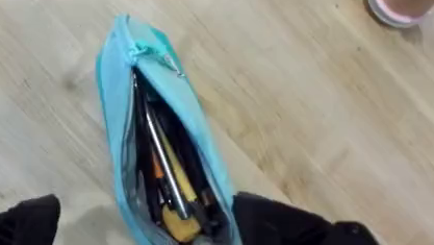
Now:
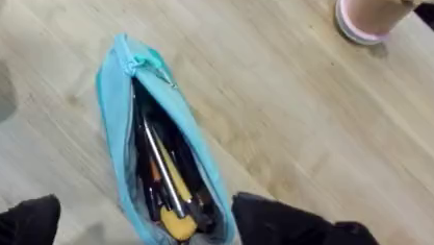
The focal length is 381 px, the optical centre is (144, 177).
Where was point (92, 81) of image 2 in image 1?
[91, 67]
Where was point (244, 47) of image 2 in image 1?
[260, 28]
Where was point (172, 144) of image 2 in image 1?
[176, 138]
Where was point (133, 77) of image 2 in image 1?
[134, 67]
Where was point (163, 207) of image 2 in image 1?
[165, 207]
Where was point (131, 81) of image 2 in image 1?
[132, 71]
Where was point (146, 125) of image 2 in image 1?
[148, 117]
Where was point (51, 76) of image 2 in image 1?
[47, 59]
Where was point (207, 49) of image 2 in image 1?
[220, 30]
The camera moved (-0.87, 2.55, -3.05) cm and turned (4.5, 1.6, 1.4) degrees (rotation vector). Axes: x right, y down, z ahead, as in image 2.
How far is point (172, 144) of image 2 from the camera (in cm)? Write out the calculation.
In image 1: (176, 138)
Lens distortion: small
Corrected for the turn = (176, 138) rotated by (-4.5, -1.6, -1.4) degrees = (165, 167)
Parallax in y = 167 - 144 = 23 px
Pixels from centre = 167 - 177 = -10 px
Depth = (focal length * move down - pixels from centre * move ahead) / parallax = (381 * 2.55 - (-10) * (-3.05)) / 23 = (971.55 - 30.5) / 23 = 941.05 / 23 = 40.9 cm
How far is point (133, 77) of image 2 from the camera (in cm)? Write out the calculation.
In image 1: (134, 67)
Lens distortion: small
Corrected for the turn = (134, 67) rotated by (-4.5, -1.6, -1.4) degrees = (121, 99)
Parallax in y = 99 - 77 = 22 px
Pixels from centre = 99 - 177 = -78 px
Depth = (focal length * move down - pixels from centre * move ahead) / parallax = (381 * 2.55 - (-78) * (-3.05)) / 22 = (971.55 - 237.9) / 22 = 733.65 / 22 = 33.3 cm
